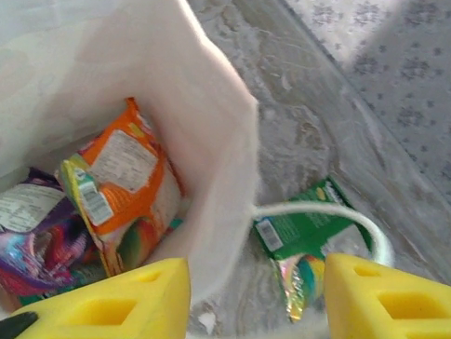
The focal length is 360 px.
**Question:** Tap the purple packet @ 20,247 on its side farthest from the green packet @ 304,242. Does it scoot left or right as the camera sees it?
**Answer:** right

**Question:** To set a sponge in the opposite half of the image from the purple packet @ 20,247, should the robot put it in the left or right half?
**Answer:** right

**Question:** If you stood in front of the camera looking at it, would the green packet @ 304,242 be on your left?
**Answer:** yes

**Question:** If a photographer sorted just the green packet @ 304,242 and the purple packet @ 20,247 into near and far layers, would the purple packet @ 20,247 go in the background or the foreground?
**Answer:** the foreground

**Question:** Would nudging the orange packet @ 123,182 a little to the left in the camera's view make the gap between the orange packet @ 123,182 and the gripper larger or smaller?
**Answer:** larger

